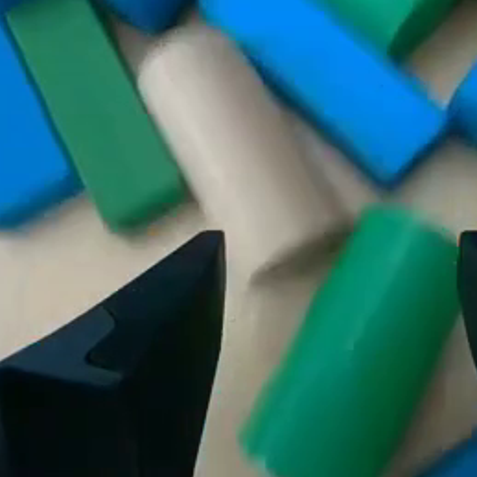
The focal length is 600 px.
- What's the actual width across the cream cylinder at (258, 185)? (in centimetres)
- About 3 cm.
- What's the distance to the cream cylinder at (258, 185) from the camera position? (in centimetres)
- Its depth is about 14 cm.
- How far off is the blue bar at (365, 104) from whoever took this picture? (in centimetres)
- Its depth is about 15 cm.
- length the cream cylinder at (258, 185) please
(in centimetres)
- 7 cm or so.
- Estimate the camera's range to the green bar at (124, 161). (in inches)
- Roughly 6 in from the viewpoint.
